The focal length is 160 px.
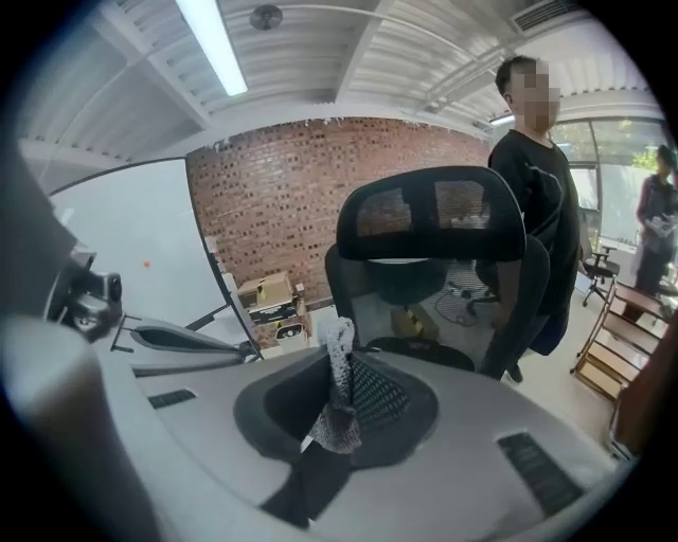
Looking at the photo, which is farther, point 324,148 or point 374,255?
point 324,148

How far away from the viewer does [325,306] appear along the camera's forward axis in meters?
2.02

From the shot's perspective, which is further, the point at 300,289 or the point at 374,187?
the point at 300,289

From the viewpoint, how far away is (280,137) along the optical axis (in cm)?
140.0

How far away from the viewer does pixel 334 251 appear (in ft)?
1.35

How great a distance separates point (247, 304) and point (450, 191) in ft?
5.49

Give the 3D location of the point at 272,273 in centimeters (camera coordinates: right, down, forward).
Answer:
(-78.9, 4.4, 177.7)

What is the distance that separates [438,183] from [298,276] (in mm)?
1790

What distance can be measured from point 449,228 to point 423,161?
2.41m

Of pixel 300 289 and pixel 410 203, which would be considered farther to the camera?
pixel 300 289

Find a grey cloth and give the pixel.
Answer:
[337, 393]

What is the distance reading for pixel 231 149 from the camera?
1305 mm

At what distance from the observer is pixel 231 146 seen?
1.29 m

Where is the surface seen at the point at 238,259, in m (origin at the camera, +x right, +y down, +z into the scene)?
(-1.163, -0.115, 1.647)

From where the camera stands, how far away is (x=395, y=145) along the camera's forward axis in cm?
170.7

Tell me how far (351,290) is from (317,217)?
150.9 centimetres

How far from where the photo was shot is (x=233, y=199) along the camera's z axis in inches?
57.84

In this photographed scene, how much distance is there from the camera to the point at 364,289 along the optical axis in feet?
1.24
